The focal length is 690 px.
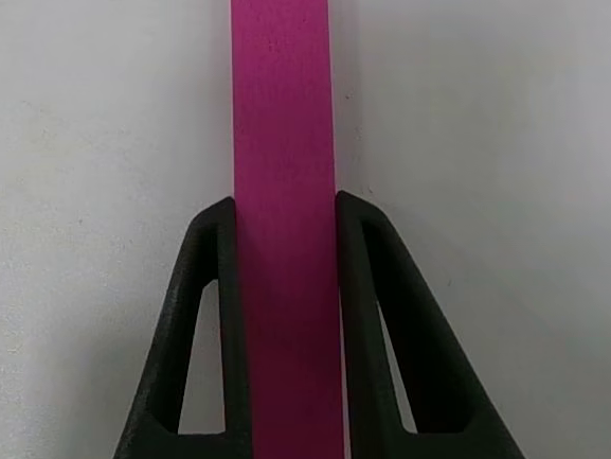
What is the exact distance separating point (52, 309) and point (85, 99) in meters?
0.039

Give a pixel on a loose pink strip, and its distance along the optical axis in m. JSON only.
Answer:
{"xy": [285, 181], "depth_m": 0.119}

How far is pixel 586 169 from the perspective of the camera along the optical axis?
130mm

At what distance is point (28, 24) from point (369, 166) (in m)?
0.069

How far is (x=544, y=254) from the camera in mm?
127

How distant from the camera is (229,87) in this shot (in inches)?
5.01

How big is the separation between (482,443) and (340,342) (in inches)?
1.51

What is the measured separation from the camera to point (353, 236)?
4.38 inches

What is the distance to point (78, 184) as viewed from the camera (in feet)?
0.402

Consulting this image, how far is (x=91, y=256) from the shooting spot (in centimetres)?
12.1

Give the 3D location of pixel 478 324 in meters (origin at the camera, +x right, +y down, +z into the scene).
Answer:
(0.030, 0.017, 0.124)

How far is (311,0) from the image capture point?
12.3cm

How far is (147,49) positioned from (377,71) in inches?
1.68

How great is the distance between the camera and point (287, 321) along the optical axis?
11.7cm

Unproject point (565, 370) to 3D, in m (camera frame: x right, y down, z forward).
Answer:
(0.045, 0.025, 0.124)
